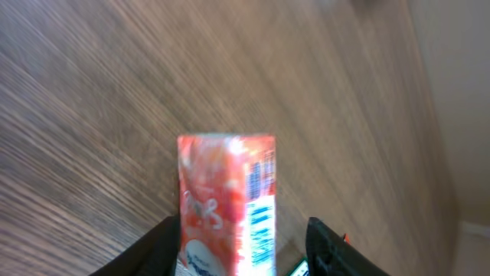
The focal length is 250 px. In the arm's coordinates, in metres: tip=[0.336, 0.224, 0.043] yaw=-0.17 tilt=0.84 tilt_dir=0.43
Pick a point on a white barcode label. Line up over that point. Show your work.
White barcode label: at (261, 208)
Spot straight below the gripper: (236, 226)
Gap right in the image ≈ 0.010 m
Gap up in the image ≈ 0.007 m
Image right, in the arm's axes = (cos(yaw), sin(yaw)) = (cos(-0.17), sin(-0.17)) = (0.986, -0.169)
Image up, in the arm's axes = (-sin(yaw), cos(yaw)) = (0.169, 0.986)
Move = gap right * image right + gap up * image up = 0.010 * (0.986, -0.169) + 0.007 * (0.169, 0.986) = (0.011, 0.005) m
Goal = tip + move = (0.336, 0.224) + (0.011, 0.005) = (0.347, 0.229) m
Distance to move = sqrt(0.011^2 + 0.005^2) = 0.012 m
Lined up to begin with (within 0.02 m)? 0.012 < 0.02, so yes
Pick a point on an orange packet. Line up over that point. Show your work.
Orange packet: at (227, 162)
Spot straight below the gripper: (236, 226)
Gap right in the image ≈ -0.003 m
Gap up in the image ≈ 0.026 m
Image right, in the arm's axes = (cos(yaw), sin(yaw)) = (cos(-0.17), sin(-0.17)) = (0.986, -0.169)
Image up, in the arm's axes = (-sin(yaw), cos(yaw)) = (0.169, 0.986)
Move = gap right * image right + gap up * image up = -0.003 * (0.986, -0.169) + 0.026 * (0.169, 0.986) = (0.001, 0.026) m
Goal = tip + move = (0.336, 0.224) + (0.001, 0.026) = (0.337, 0.250) m
Distance to move = sqrt(0.001^2 + 0.026^2) = 0.026 m
Lined up to begin with (within 0.02 m)? 0.026 >= 0.02, so no
